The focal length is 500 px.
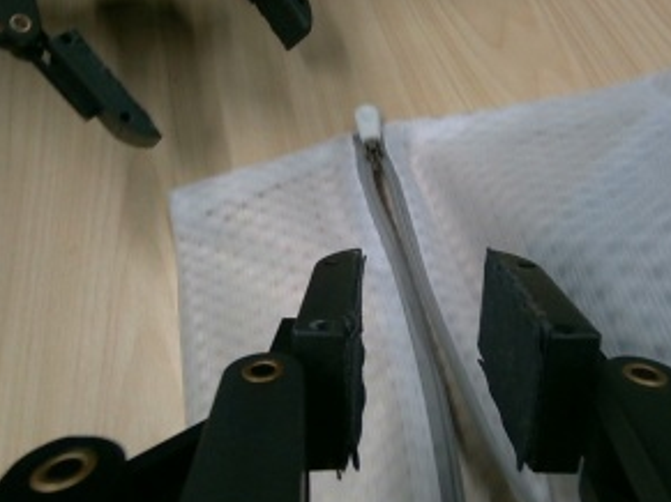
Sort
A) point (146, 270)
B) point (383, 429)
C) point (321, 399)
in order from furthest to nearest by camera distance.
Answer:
point (146, 270)
point (383, 429)
point (321, 399)

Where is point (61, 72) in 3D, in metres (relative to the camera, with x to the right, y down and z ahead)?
(-0.085, -0.056, 0.163)

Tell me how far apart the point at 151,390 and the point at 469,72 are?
0.596ft

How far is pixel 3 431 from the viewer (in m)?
0.165

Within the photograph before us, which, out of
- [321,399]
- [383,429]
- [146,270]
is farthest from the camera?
[146,270]

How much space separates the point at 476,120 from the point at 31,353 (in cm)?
18.7

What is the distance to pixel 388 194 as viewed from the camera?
194 mm

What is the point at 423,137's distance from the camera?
204 millimetres

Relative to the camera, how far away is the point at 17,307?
18.7cm

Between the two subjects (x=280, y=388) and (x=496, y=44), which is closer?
(x=280, y=388)

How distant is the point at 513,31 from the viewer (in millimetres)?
232

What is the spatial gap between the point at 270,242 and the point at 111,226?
64mm

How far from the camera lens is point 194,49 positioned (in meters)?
0.248

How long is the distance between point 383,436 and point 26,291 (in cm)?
13.9

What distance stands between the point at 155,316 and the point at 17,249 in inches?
2.62

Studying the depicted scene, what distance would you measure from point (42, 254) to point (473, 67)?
194 mm

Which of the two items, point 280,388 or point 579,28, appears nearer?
point 280,388

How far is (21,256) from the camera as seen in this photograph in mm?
198

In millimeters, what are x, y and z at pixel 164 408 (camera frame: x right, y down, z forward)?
(-53, 50, 162)

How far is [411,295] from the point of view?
170mm

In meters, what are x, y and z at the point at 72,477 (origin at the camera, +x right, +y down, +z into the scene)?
(-0.029, 0.025, 0.057)

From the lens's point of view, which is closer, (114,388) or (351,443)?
(351,443)

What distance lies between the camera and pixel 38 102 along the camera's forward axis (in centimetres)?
24.0
